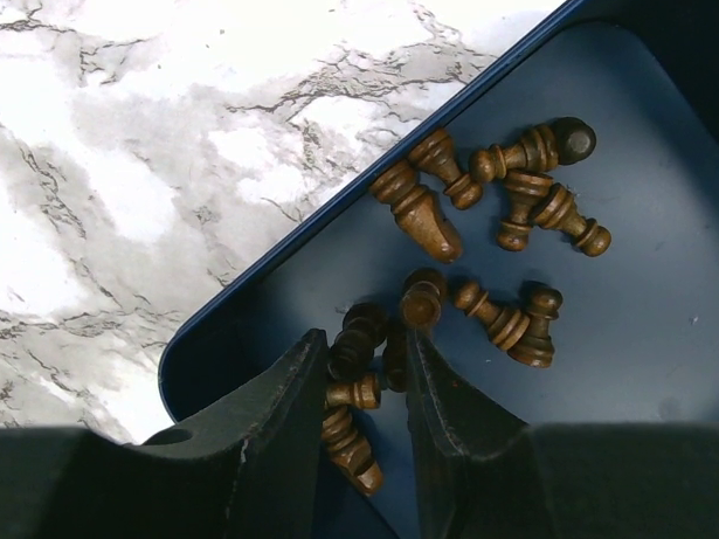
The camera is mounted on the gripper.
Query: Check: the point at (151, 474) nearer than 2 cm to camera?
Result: Nope.
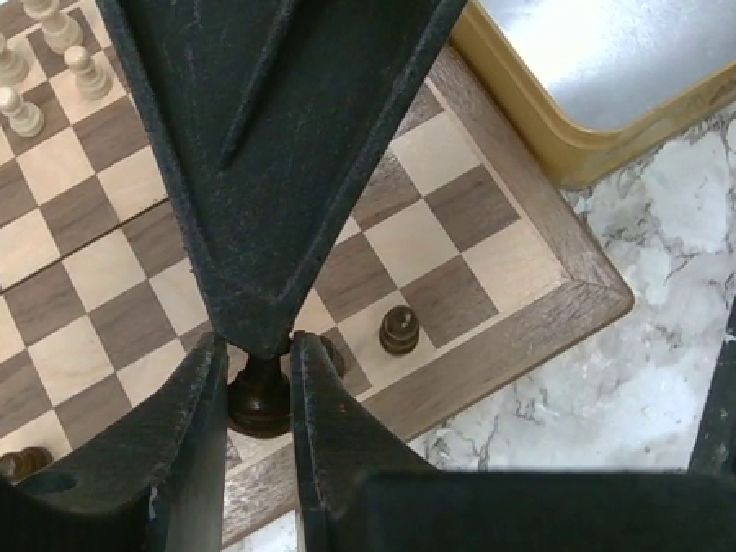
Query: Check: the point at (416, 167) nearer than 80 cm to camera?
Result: Yep.
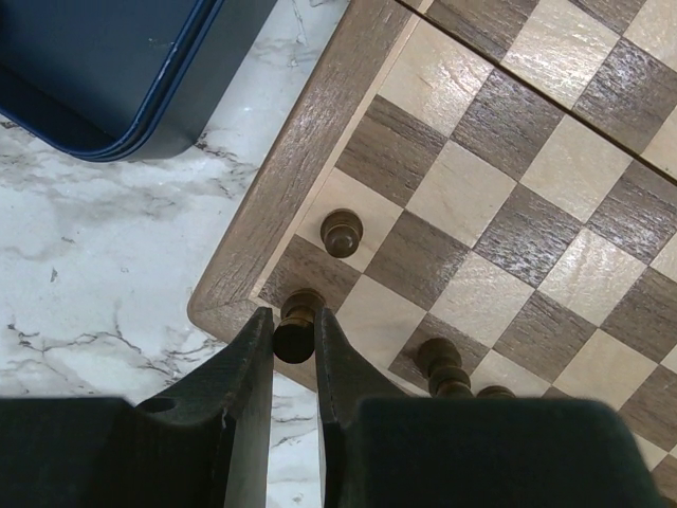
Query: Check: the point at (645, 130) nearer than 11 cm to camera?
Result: Nope.
